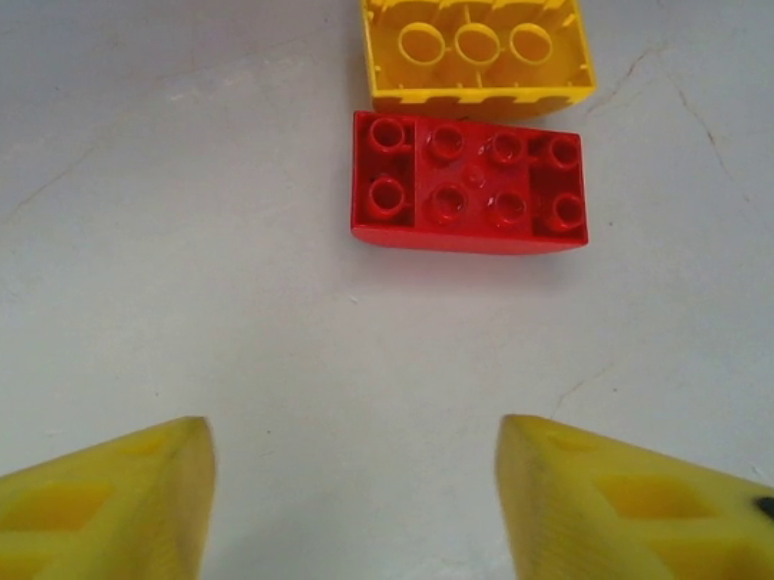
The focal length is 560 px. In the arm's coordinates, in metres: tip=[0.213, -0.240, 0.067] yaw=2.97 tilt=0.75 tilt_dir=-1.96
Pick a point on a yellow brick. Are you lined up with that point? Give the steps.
Yellow brick: at (477, 47)
Going straight down, the gripper lands at: (314, 428)
Offset right in the picture ≈ 0.042 m
Offset up in the picture ≈ 0.100 m
Picture right, in the arm's axes = (cos(yaw), sin(yaw)) = (cos(2.97), sin(2.97)) = (-0.985, 0.171)
Picture up, in the arm's axes = (-sin(yaw), cos(yaw)) = (-0.171, -0.985)
Move = offset right · picture right + offset up · picture up = 0.042 · (-0.985, 0.171) + 0.100 · (-0.171, -0.985) = (-0.058, -0.091) m
Target = tip + move = (0.213, -0.240) + (-0.058, -0.091) = (0.155, -0.331) m
Length of the move = √((-0.058)² + (-0.091)²) = 0.108 m
Lined up (within 0.02 m)? 0.108 ≥ 0.02, so no
